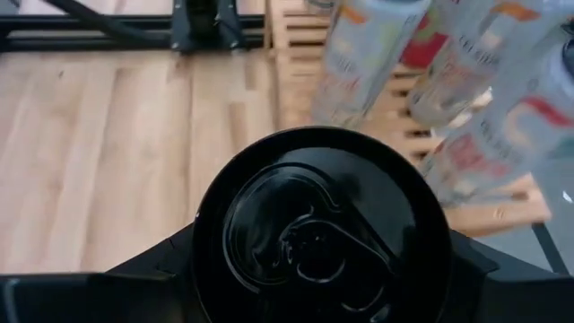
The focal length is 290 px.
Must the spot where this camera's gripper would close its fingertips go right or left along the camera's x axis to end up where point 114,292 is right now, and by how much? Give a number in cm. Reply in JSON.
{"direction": "left", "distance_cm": 3.5}

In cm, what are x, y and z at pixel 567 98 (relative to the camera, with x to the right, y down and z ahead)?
(14.9, -3.4, 15.0)

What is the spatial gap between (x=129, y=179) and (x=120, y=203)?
3.7 cm

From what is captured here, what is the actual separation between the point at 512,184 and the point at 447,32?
16.9 cm

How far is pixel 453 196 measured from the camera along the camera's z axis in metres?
0.26

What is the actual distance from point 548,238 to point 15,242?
75.85 inches

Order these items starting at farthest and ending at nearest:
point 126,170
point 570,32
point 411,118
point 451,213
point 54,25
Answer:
point 54,25 > point 126,170 > point 411,118 > point 451,213 > point 570,32

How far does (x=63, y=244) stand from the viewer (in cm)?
39.0

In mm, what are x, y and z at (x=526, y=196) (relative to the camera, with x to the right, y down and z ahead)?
(244, 33, 287)

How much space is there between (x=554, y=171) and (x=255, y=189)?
2.07 metres

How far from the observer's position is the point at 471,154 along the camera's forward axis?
0.21m

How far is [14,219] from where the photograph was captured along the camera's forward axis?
39.9cm

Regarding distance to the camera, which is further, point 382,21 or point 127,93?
point 127,93

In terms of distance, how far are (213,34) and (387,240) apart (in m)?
0.56

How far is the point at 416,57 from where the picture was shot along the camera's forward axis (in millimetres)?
338

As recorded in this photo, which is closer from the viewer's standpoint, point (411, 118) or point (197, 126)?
point (411, 118)

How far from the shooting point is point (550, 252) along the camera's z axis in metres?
1.35

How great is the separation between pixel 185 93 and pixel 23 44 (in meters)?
0.30

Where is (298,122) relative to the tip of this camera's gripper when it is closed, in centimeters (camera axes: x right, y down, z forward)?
(0.5, -6.1, 19.3)

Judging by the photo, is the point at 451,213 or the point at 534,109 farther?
the point at 451,213

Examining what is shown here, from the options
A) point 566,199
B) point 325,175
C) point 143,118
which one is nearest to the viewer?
point 325,175

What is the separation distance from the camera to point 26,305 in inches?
1.41

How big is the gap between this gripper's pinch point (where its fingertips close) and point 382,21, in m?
0.13

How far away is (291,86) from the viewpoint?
0.32 meters

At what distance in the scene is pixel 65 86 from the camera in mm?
497

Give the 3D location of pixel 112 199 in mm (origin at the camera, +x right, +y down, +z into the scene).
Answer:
(-250, 53, 422)

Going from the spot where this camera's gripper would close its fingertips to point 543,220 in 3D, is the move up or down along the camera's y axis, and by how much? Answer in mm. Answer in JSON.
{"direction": "down", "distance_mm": 38}
